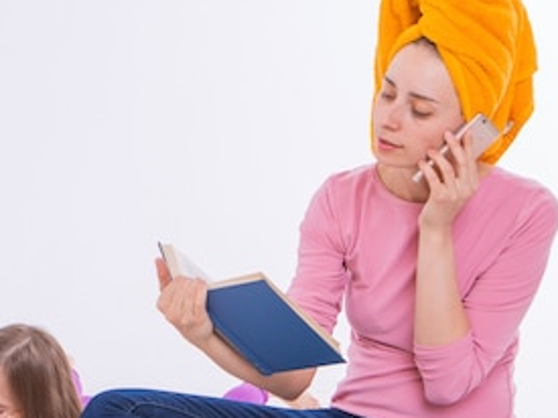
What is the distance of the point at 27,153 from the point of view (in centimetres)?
428

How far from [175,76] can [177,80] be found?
2 cm

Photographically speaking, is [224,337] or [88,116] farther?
[88,116]

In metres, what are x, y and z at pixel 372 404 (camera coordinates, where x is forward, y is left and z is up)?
(2.40, -0.16, -0.34)

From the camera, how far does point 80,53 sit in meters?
4.41

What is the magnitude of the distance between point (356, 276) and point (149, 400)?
42cm

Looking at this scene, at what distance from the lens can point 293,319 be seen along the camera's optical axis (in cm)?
215

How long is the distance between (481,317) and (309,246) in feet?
1.14

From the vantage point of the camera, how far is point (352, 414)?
96.1 inches

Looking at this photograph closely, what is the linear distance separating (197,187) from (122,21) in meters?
0.60

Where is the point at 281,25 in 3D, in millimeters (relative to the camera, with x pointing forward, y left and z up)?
(4575, -5, 600)

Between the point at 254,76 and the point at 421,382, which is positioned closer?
the point at 421,382

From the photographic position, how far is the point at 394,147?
7.54 ft

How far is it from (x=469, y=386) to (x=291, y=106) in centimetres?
238

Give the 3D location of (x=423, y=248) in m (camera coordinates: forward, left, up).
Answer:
(2.20, -0.22, -0.06)

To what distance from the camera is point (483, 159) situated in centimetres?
242

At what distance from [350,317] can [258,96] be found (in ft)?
6.99

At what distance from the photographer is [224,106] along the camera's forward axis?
445 centimetres

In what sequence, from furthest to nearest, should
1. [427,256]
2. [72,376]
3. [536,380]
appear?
[536,380]
[72,376]
[427,256]

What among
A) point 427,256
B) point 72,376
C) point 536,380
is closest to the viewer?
point 427,256

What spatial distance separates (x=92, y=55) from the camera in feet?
14.5

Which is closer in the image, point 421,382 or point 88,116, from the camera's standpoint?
point 421,382

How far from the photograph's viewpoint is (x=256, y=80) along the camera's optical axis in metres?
4.52
